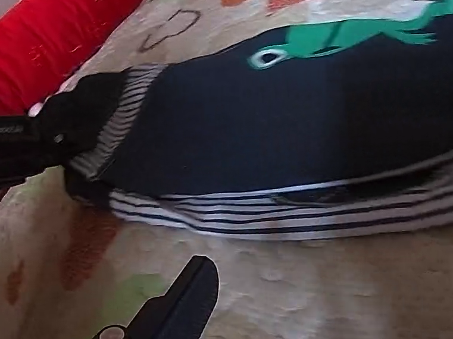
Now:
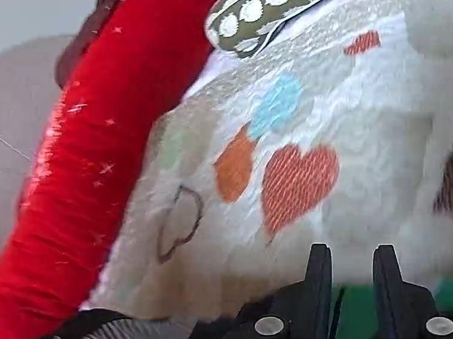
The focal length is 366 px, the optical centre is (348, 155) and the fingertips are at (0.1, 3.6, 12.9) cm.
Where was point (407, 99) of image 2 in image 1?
out of view
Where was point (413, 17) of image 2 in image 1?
out of view
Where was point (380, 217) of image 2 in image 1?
[370, 2]
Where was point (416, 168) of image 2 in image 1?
out of view
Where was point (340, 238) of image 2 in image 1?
[334, 10]
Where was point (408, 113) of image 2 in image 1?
out of view
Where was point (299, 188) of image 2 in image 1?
out of view
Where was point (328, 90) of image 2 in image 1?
out of view
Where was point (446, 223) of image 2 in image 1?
[421, 4]
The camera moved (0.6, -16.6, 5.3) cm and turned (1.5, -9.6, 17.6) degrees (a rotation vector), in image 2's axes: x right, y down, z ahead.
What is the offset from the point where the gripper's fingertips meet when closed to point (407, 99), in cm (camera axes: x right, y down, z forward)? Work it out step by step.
In image 1: out of view, so can't triangulate
Depth ≈ 26.9 cm
Right of the camera = (x − centre x) × depth ÷ focal length = (407 − 348) × 26.9 ÷ 366 = 4.3 cm
Down from the camera = (y − centre y) × depth ÷ focal length = (99 − 155) × 26.9 ÷ 366 = -4.1 cm
From the fingertips = (right, down, depth) − fingertips = (4.3, -4.1, 26.9) − (0.1, 3.6, 12.9) = (4.2, -7.7, 14.0) cm
Would closing now pinch that exact spot? no
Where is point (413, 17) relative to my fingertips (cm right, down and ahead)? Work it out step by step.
In image 1: out of view, so can't triangulate
Depth ≈ 32.5 cm
Right of the camera ≈ 6.2 cm
Down from the camera ≈ -13.1 cm
From the fingertips = (right, down, depth) − fingertips = (6.2, -13.1, 32.5) − (0.1, 3.6, 12.9) = (6.1, -16.7, 19.6) cm
Would closing now pinch that exact spot? no
